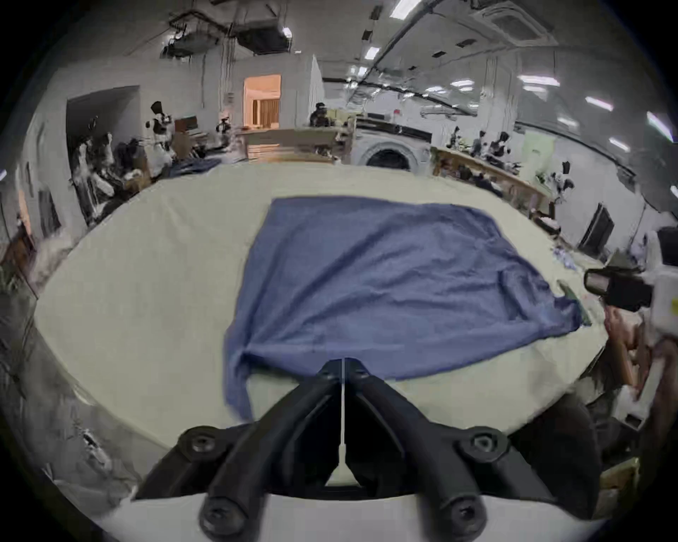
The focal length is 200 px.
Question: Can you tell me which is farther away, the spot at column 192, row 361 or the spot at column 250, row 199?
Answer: the spot at column 250, row 199

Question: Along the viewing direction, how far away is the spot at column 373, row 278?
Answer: roughly 27.7 cm

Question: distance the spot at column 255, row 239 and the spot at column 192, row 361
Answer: roughly 22.2 cm

